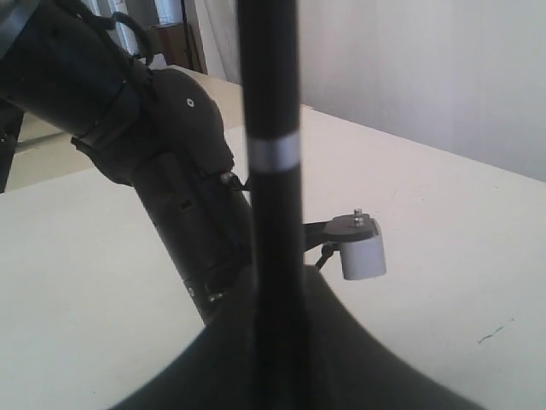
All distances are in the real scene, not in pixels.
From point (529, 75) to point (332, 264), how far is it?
422 mm

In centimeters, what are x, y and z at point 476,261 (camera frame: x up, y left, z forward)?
(-7.4, -20.2, 42.0)

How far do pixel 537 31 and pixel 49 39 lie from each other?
2.030 ft

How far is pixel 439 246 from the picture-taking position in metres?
0.453

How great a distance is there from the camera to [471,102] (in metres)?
0.723

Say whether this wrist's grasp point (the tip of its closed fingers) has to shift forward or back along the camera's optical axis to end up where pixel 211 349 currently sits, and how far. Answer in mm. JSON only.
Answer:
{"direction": "back", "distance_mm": 41}

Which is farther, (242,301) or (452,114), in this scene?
(452,114)

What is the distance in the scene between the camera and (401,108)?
2.946 feet

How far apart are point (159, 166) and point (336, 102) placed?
3.116 ft

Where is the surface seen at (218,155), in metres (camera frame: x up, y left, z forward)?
(0.019, 0.032, 0.250)

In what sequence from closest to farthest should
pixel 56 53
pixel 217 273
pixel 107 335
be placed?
pixel 56 53
pixel 217 273
pixel 107 335

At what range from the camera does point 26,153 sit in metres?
1.096

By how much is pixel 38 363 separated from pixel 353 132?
65.2 centimetres

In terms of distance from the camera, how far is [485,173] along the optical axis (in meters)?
0.590

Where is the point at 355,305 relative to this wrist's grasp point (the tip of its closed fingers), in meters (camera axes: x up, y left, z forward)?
(-0.075, -0.075, 0.269)

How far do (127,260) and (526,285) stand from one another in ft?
1.419

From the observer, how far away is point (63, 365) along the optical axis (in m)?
0.378

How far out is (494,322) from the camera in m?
0.347

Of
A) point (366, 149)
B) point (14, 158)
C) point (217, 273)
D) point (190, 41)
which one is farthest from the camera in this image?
point (190, 41)

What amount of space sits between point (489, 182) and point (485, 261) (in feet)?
0.605

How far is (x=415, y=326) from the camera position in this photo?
0.355 m

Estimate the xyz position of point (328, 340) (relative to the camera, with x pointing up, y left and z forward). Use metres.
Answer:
(-0.030, -0.011, 0.082)

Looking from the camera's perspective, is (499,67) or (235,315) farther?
(499,67)

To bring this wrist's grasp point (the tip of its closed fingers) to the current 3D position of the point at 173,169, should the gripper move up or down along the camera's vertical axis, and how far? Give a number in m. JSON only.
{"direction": "up", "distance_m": 0.044}

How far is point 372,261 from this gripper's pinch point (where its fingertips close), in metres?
0.111

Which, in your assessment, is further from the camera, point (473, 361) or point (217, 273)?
point (473, 361)

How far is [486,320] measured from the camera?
1.149 ft
